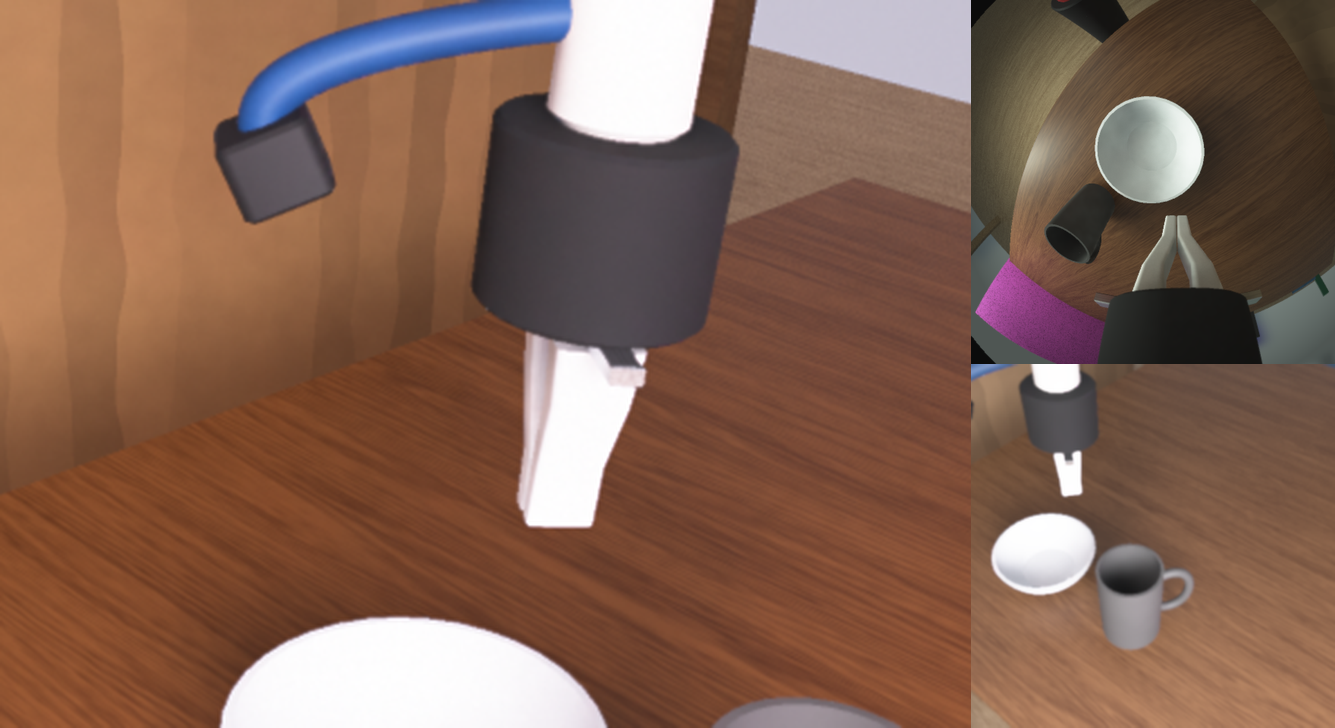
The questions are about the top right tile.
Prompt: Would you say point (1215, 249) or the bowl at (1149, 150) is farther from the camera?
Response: point (1215, 249)

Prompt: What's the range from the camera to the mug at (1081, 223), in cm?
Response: around 16.9cm

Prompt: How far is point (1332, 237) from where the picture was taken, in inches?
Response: around 9.1in

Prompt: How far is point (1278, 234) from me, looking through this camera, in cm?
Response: around 24.2cm

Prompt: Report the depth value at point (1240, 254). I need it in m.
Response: around 0.275m

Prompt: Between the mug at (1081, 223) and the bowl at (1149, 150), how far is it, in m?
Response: around 0.124m

